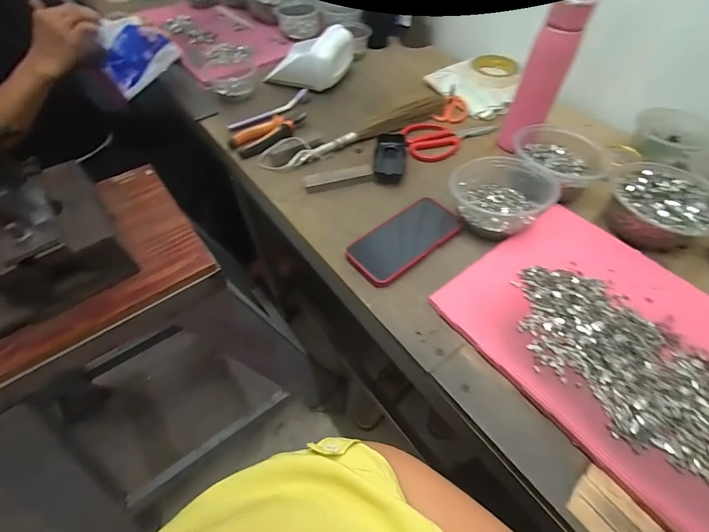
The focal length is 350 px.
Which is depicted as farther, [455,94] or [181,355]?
[181,355]

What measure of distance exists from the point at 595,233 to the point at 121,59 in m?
0.881

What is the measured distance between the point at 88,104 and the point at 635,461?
1.185 meters

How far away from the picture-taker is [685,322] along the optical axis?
394 mm

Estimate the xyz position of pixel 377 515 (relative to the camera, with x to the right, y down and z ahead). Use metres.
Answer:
(0.013, 0.138, 0.190)

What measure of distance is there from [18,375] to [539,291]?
0.649 metres

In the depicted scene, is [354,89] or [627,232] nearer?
[627,232]

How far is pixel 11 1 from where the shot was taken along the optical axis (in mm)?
666

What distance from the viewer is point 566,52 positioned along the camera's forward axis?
0.496 metres

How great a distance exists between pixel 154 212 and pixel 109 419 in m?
0.799

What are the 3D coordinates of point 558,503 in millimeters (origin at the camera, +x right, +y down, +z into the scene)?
(181, 211, 307)

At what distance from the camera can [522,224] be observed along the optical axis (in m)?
0.465

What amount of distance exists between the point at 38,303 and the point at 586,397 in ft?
2.157

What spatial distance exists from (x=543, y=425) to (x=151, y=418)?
1130mm

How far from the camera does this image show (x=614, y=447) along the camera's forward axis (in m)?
0.323

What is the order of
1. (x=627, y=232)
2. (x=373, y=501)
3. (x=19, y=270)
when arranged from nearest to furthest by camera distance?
(x=373, y=501) → (x=19, y=270) → (x=627, y=232)

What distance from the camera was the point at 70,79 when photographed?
2.583 feet

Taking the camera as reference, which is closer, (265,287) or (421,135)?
(421,135)

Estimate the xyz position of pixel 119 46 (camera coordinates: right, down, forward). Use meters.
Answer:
(-0.448, -0.419, 0.659)

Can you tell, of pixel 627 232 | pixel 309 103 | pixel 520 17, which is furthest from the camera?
pixel 520 17

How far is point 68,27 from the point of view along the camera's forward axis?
0.593m

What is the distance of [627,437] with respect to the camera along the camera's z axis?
0.324m

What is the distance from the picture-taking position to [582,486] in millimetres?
316
